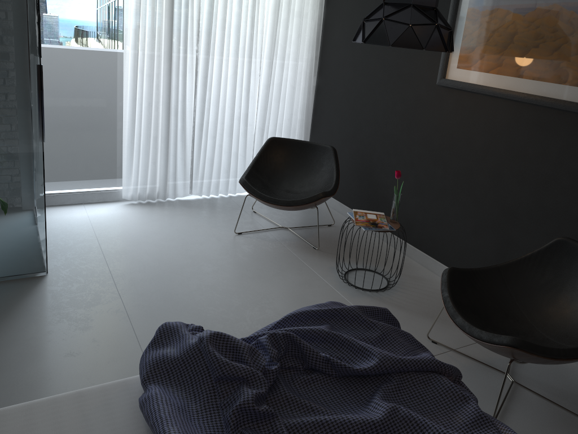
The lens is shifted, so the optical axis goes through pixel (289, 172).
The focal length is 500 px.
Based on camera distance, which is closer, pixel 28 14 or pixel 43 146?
pixel 28 14

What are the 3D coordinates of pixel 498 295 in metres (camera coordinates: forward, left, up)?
(2.68, -1.13, -0.66)

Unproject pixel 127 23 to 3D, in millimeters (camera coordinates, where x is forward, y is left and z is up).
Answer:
(3936, 1277, 1175)

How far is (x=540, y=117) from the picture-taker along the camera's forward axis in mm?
2875

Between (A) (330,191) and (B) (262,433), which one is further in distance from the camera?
(A) (330,191)

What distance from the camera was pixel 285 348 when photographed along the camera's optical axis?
162 centimetres

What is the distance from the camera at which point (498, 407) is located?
2.35m

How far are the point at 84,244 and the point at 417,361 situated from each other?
2671 millimetres

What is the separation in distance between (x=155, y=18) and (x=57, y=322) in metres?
2.44

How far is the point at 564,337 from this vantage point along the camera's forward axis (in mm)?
2358

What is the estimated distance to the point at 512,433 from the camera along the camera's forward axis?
1.49 meters

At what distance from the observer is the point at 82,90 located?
13.3 ft

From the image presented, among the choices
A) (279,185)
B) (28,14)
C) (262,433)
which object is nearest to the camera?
(262,433)

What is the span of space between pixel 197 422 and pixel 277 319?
4.97 ft

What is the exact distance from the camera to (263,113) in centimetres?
474

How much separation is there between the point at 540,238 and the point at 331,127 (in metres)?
2.28

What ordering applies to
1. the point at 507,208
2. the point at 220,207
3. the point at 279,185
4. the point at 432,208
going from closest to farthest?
the point at 507,208
the point at 432,208
the point at 279,185
the point at 220,207

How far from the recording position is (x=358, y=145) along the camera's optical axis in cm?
439

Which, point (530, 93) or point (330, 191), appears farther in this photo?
point (330, 191)

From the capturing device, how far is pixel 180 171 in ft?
14.8

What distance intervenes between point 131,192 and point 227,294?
1.73 meters

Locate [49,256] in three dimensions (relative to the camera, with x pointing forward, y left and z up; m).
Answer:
(3.31, 1.59, -0.56)

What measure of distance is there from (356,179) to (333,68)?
3.53 feet
